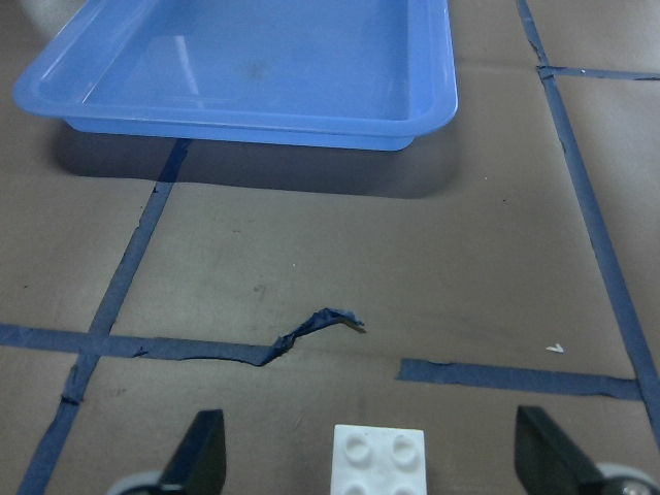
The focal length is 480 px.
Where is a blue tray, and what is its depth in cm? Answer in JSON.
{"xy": [312, 72], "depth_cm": 34.4}
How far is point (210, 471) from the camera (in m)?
0.131
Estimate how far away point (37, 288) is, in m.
0.232
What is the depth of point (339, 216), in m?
0.260
